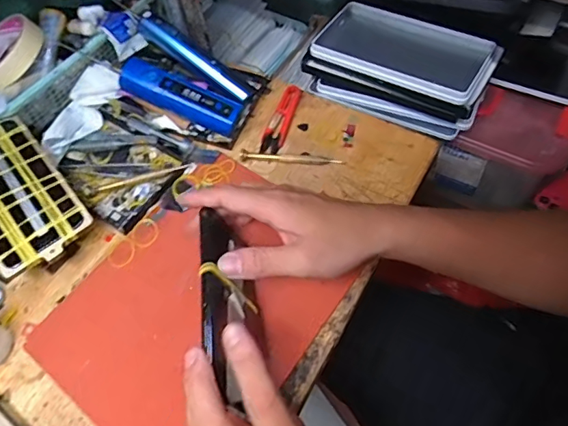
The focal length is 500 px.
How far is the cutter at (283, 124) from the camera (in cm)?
56.3
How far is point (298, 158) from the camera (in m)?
0.525
